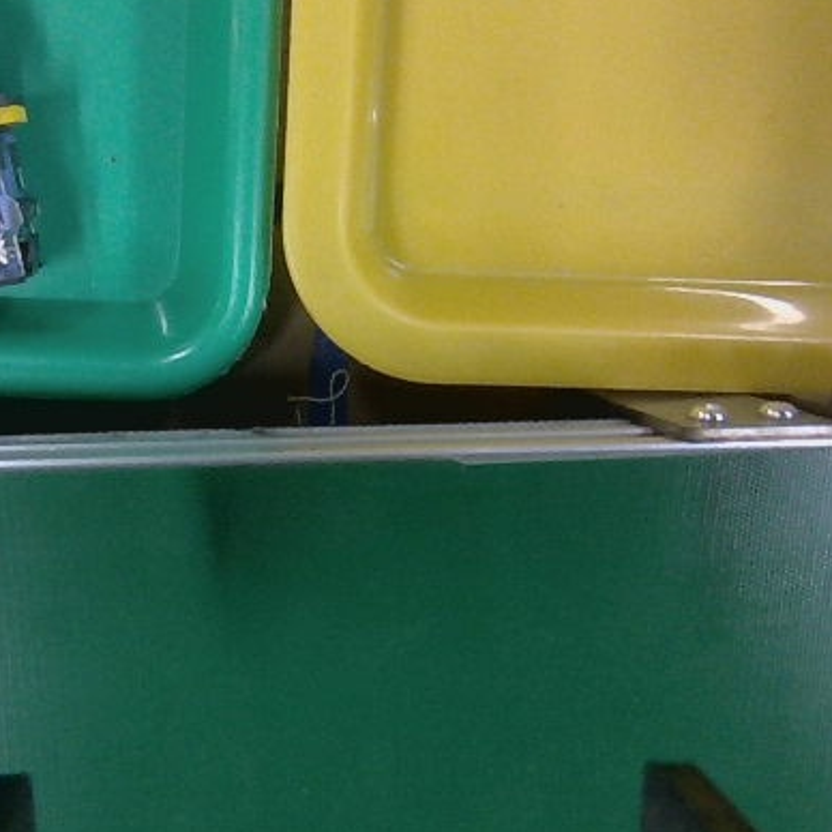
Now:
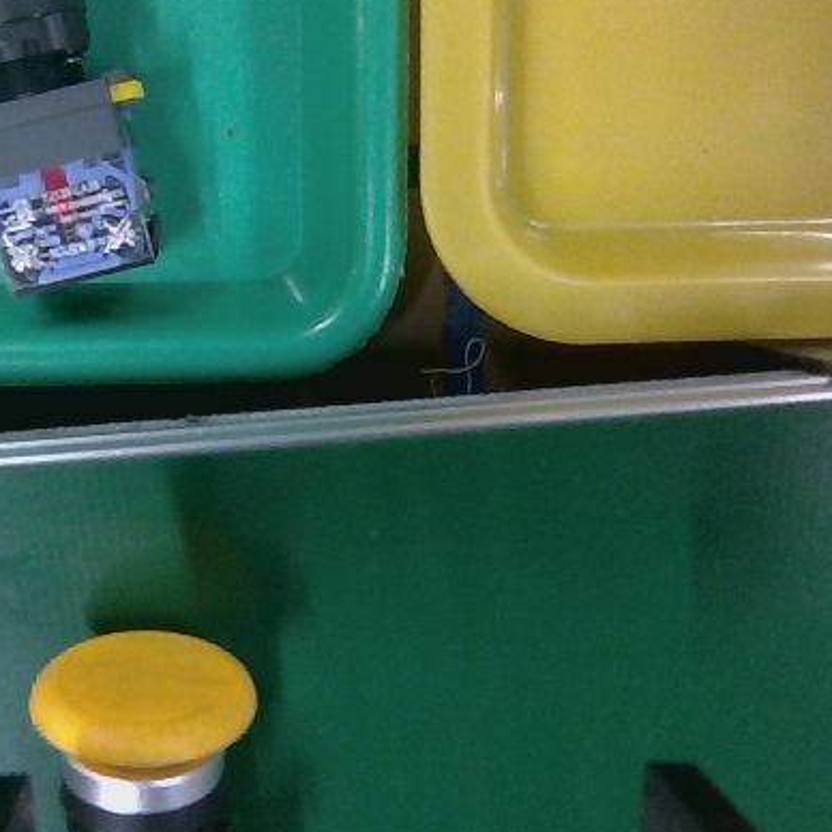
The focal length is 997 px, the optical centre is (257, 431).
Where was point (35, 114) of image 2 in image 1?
out of view
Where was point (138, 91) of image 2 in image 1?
[20, 115]
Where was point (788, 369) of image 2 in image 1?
[613, 419]
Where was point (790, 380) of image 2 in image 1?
[605, 429]
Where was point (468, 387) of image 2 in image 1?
[331, 416]
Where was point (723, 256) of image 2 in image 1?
[567, 307]
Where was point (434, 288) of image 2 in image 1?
[300, 320]
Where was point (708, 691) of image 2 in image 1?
[515, 715]
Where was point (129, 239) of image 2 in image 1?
[3, 257]
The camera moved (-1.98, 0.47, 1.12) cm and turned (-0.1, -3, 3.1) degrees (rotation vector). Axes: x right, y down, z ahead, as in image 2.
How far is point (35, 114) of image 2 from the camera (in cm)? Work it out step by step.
Same point in image 1: out of view, so can't triangulate
Depth by eye: about 20.7 cm
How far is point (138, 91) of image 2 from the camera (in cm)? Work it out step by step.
Same point in image 1: (20, 115)
Lens distortion: small
Without the rotation = (20, 115) rotated by (0.1, 3, -3.1) degrees = (58, 128)
Parallax in x = 58 - 138 = -80 px
Pixels from centre = 58 - 257 = -199 px
Depth = (focal length * move right - pixels from centre * move ahead) / parallax = (997 * (-1.98) - (-199) * 1.12) / (-80) = (-1974.06 - (-222.88)) / (-80) = -1751.18 / (-80) = 21.9 cm
